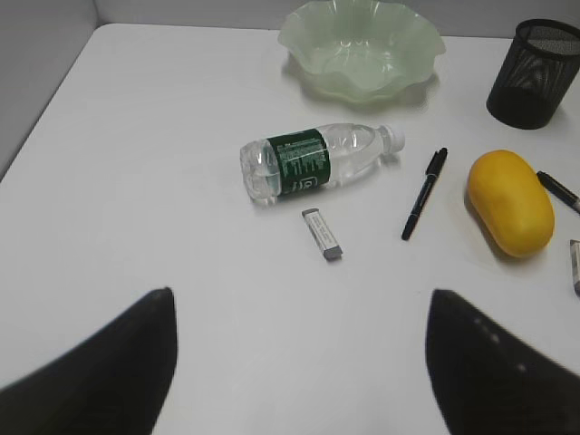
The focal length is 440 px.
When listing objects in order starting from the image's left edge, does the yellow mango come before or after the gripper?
after
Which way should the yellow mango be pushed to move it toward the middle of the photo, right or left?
left
